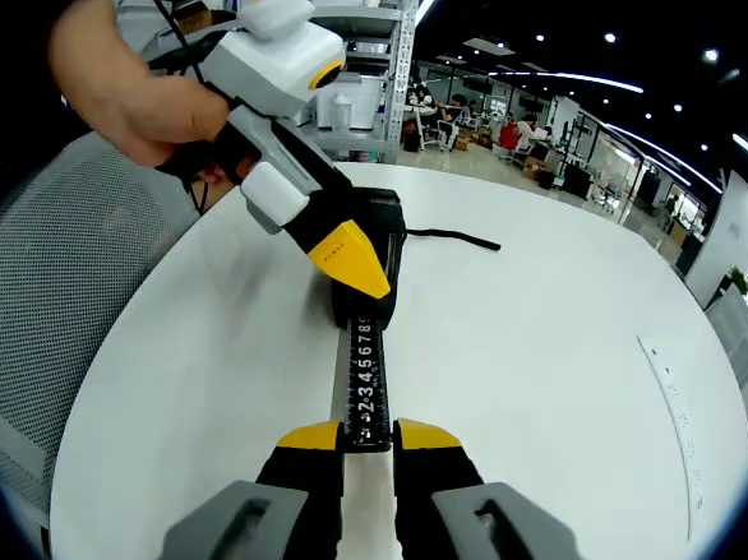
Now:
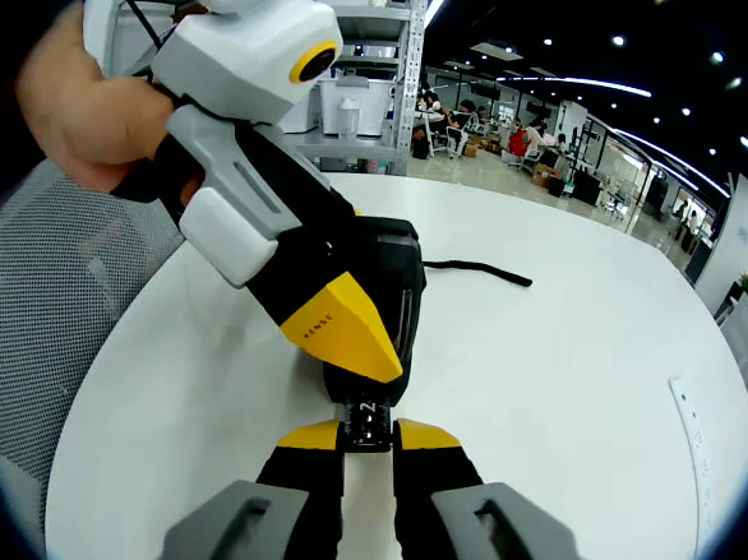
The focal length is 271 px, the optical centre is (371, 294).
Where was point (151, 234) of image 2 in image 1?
[171, 211]
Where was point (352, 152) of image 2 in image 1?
[345, 144]
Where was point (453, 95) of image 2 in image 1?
[445, 89]
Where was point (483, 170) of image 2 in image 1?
[473, 162]
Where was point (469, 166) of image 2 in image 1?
[459, 159]
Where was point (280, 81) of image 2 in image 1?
[303, 89]
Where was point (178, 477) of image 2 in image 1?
[205, 392]
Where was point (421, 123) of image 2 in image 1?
[413, 116]
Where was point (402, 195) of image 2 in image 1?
[395, 180]
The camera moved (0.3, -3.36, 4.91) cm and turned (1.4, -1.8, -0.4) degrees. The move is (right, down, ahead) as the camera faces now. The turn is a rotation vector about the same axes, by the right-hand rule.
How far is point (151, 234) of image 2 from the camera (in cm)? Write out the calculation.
In image 1: (171, 211)
Lens distortion: too large to triangulate
Depth ≈ 22.8 cm
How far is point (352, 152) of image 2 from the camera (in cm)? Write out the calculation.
In image 1: (345, 144)
Lens distortion: too large to triangulate
Depth ≈ 84.5 cm
